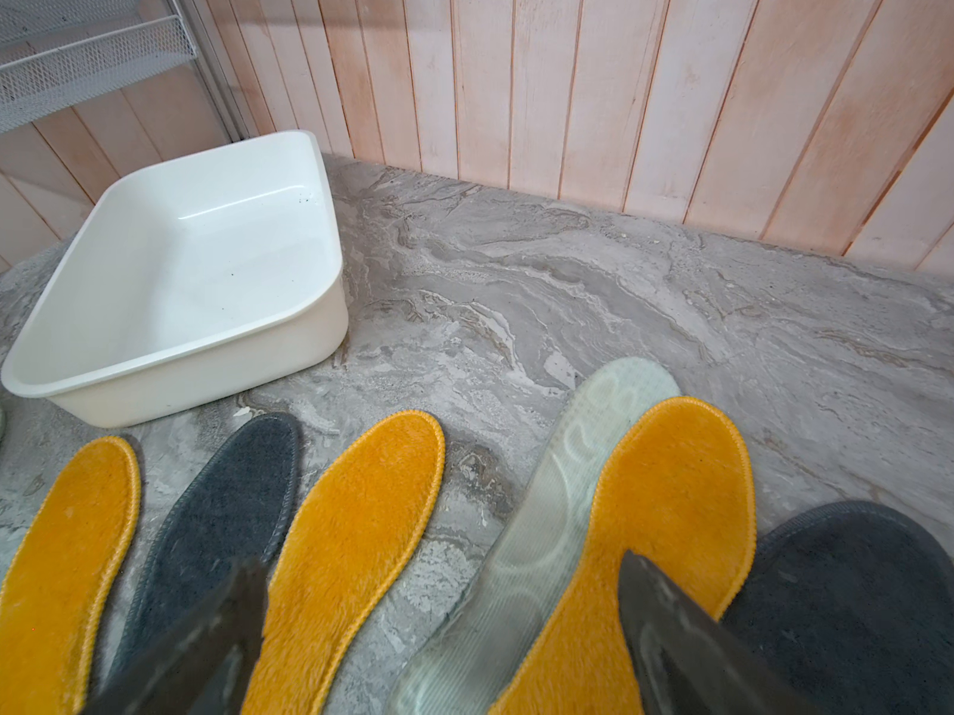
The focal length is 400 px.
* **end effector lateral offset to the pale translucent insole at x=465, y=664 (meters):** 0.008 to the right
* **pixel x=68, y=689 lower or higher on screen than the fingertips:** lower
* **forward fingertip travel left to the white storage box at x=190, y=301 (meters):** 0.328
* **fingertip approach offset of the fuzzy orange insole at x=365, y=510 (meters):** 0.120
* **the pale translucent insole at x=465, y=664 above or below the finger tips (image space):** below
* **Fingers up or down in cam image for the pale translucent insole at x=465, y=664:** down
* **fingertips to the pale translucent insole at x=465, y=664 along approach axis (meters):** 0.053
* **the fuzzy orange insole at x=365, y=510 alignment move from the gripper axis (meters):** 0.053 to the left; 0.106 down
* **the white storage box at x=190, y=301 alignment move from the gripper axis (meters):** 0.270 to the left; 0.053 down
